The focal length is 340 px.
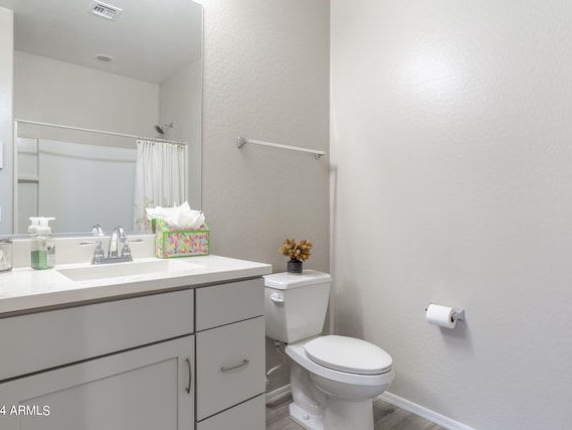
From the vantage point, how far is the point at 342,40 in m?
2.21

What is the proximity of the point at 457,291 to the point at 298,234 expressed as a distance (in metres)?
0.93

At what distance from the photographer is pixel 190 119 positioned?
1.66 meters

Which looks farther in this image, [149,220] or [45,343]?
[149,220]

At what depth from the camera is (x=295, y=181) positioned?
2072mm

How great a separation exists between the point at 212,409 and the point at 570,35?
6.33ft

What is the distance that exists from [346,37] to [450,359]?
1.97 m

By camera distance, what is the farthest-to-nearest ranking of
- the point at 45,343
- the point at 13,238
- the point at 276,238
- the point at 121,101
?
1. the point at 276,238
2. the point at 121,101
3. the point at 13,238
4. the point at 45,343

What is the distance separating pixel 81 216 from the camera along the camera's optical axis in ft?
4.55

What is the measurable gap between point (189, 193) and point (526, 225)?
60.0 inches

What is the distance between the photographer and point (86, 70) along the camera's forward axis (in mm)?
1401

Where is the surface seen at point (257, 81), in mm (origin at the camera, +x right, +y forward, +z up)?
(-153, 1884, 737)

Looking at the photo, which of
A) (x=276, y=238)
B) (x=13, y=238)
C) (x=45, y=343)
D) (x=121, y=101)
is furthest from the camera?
(x=276, y=238)

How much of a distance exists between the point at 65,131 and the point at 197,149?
0.53 metres

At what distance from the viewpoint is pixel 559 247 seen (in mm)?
1333

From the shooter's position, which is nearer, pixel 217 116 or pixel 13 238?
pixel 13 238

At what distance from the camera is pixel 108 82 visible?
1.46 metres

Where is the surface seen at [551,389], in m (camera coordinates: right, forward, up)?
(1.08, 1.34, -0.71)

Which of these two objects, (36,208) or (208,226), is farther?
(208,226)

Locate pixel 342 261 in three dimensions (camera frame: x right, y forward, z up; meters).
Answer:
(0.37, 2.21, -0.30)

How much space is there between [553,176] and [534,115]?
0.27 m

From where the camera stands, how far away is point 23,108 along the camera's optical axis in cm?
126

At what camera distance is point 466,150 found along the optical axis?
5.25 ft
